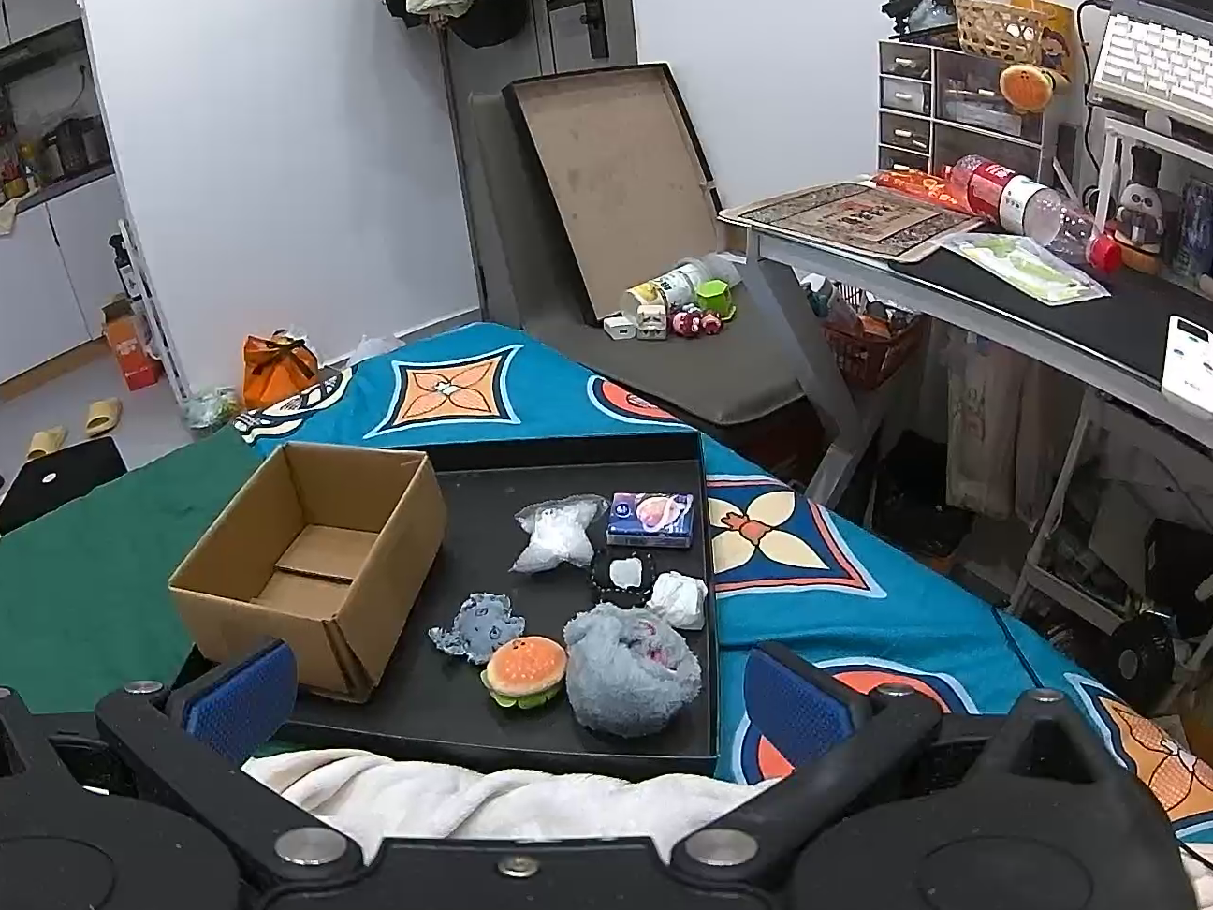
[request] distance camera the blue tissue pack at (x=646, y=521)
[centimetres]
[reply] 56.2
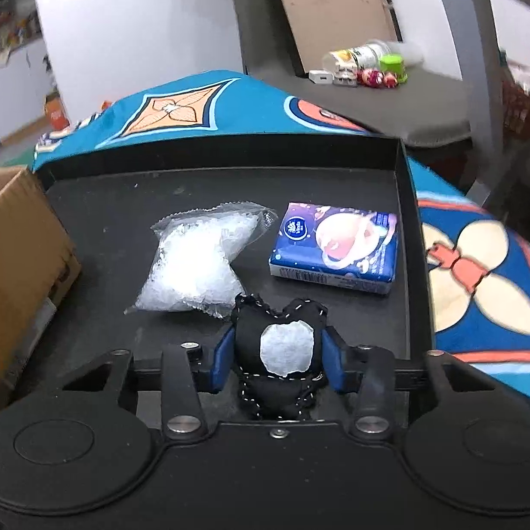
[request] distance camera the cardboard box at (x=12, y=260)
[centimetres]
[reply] 13.9
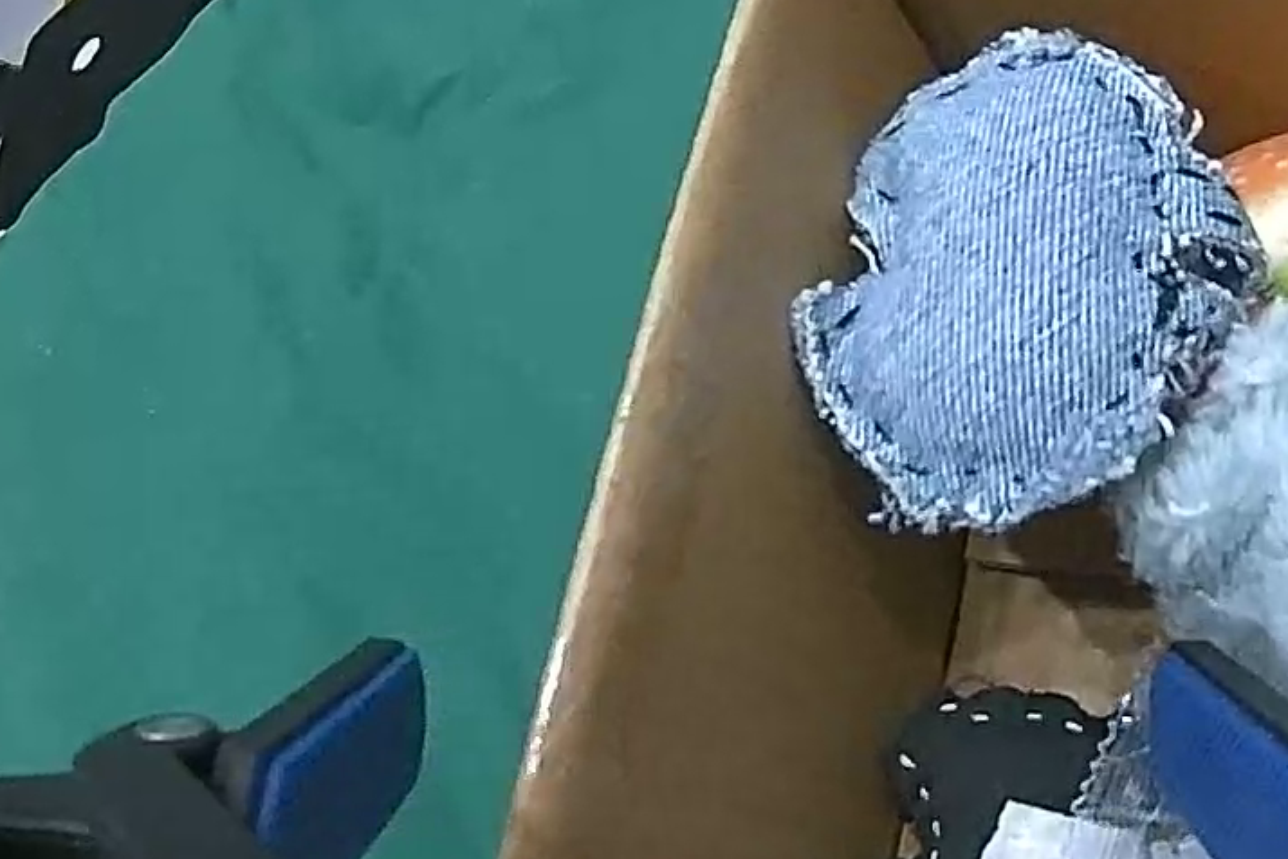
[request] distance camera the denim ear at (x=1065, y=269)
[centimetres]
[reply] 14.6
